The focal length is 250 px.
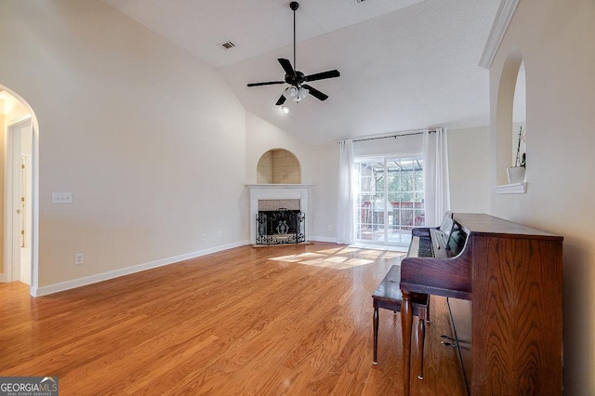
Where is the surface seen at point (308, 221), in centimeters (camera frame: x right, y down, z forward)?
(27, 60, 639)

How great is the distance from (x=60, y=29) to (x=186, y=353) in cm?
387

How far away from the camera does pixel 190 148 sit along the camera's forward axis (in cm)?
461

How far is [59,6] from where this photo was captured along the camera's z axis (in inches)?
117

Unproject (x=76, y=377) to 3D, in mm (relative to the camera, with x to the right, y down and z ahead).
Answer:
(-1377, 1122, 1583)

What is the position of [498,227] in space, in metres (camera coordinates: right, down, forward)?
(1.07, 0.16, 1.35)

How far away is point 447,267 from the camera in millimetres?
1246

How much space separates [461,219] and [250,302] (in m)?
2.14

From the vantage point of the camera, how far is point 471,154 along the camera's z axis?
4832 millimetres

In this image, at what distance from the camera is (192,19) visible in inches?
146

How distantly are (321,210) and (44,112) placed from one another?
506 cm

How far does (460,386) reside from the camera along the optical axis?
1504mm

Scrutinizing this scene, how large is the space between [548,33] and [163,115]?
454 centimetres

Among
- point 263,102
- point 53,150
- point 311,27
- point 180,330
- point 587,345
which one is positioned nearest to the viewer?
point 587,345

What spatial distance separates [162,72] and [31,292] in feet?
11.4

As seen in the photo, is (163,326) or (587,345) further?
(163,326)

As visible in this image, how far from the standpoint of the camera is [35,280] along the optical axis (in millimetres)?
2871

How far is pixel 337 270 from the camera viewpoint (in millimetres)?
3910

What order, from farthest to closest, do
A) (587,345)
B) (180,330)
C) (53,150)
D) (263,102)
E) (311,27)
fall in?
(263,102), (311,27), (53,150), (180,330), (587,345)

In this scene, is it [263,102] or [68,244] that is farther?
[263,102]

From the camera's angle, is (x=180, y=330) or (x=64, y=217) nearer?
(x=180, y=330)

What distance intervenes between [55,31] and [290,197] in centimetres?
464

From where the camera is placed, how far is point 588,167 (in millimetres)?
1041
